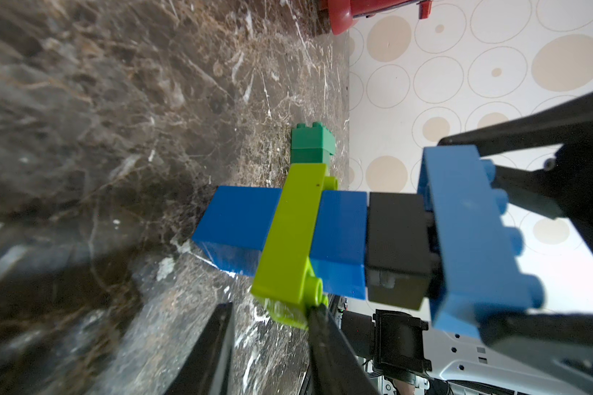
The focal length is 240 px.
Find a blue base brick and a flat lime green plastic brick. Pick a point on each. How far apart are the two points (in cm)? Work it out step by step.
Blue base brick: pixel (236, 224), depth ≈ 11.3 cm
Flat lime green plastic brick: pixel (292, 235), depth ≈ 9.9 cm
Difference in the image plane ≈ 2.5 cm
Depth difference = 11.3 − 9.9 = 1.4 cm
Total distance = √(difference in the image plane² + depth difference²) = √(2.5² + 1.4²) = 2.9 cm
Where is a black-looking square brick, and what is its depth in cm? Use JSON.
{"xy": [399, 246], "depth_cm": 8.4}
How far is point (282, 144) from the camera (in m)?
0.221
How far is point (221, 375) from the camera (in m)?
0.073
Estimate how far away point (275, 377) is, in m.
0.215
